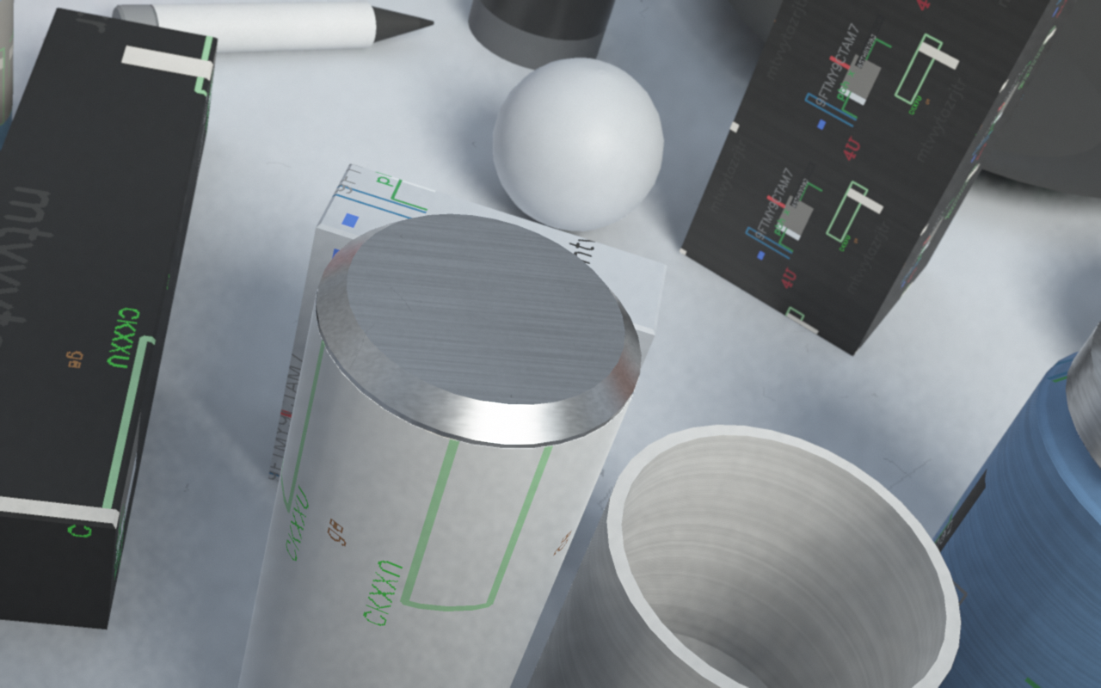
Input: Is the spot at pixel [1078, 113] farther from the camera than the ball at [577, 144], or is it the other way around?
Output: Of the spot at pixel [1078, 113] and the ball at [577, 144], the one farther from the camera is the spot at pixel [1078, 113].
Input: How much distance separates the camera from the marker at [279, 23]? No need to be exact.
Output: Relative to the camera, the marker at [279, 23] sits at a depth of 49 centimeters.
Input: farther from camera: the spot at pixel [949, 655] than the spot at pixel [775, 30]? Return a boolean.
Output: False
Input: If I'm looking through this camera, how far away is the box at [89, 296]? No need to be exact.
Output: The box at [89, 296] is at a depth of 33 centimeters.
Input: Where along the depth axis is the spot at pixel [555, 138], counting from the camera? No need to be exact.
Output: In this image, the depth of the spot at pixel [555, 138] is roughly 43 centimeters.
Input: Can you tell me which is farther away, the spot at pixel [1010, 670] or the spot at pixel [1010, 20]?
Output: Of the spot at pixel [1010, 670] and the spot at pixel [1010, 20], the one farther from the camera is the spot at pixel [1010, 20].
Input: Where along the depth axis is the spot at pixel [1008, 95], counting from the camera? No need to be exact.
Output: The depth of the spot at pixel [1008, 95] is 42 centimeters.
